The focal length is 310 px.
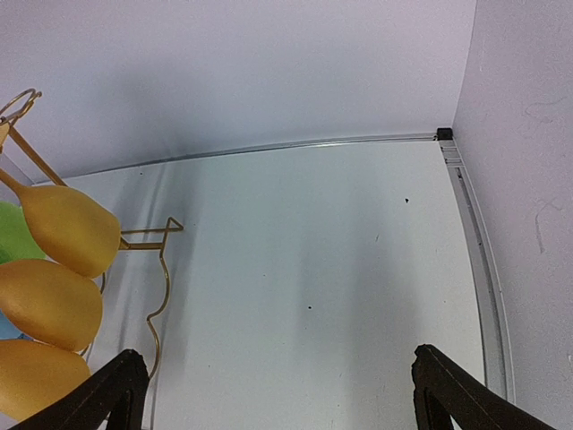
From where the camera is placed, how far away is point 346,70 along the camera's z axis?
0.45 meters

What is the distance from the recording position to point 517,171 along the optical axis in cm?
31.2

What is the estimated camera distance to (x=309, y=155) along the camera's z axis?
0.55 m

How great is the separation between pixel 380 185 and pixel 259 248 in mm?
218

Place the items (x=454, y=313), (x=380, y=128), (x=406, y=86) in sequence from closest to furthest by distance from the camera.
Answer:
(x=454, y=313) < (x=406, y=86) < (x=380, y=128)

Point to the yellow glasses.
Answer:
(66,228)

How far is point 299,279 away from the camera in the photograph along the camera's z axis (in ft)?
1.39

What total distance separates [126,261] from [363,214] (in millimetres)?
415

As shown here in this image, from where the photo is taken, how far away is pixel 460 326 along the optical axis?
336 millimetres

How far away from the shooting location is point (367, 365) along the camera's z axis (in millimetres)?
340

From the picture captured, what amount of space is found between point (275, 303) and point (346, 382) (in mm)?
144

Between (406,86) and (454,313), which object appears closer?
(454,313)

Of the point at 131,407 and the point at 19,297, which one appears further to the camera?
the point at 19,297

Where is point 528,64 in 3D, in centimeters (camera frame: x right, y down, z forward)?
(28.4, -17.3, 24.2)

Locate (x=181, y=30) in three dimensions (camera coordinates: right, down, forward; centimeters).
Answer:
(-15.4, -28.7, 40.4)

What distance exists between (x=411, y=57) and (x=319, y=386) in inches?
19.51

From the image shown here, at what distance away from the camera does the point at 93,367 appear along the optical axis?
40.1cm

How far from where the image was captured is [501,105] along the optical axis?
325mm
